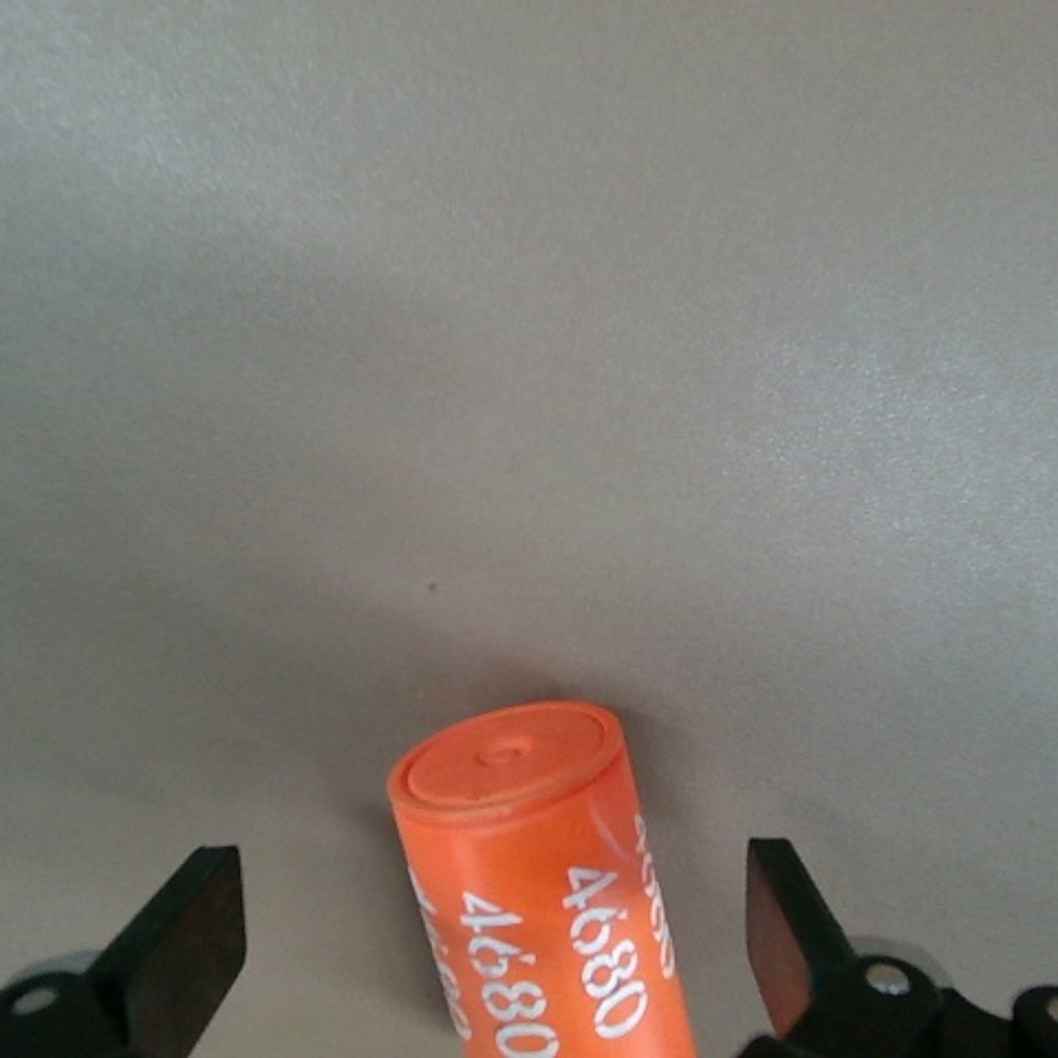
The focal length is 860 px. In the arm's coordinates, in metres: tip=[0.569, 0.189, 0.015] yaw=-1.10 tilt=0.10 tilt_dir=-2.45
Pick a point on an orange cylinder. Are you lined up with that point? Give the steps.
Orange cylinder: pixel (543, 882)
Going straight down, the gripper lands at: (499, 861)
Offset right in the picture ≈ 0.008 m
Offset up in the picture ≈ 0.007 m (as if seen from straight overhead; perspective puts the point's pixel below the landing spot)
Picture right, in the arm's axes = (cos(yaw), sin(yaw)) = (cos(-1.10), sin(-1.10)) = (0.454, -0.891)
Picture up, in the arm's axes = (-sin(yaw), cos(yaw)) = (0.891, 0.454)
Move = offset right × picture right + offset up × picture up = 0.008 × (0.454, -0.891) + 0.007 × (0.891, 0.454) = (0.010, -0.004) m
New position = tip + move = (0.569, 0.189) + (0.010, -0.004) = (0.579, 0.185) m
Length of the move = √(0.010² + (-0.004)²) = 0.011 m
Lined up (within 0.02 m)? 0.011 < 0.02, so yes
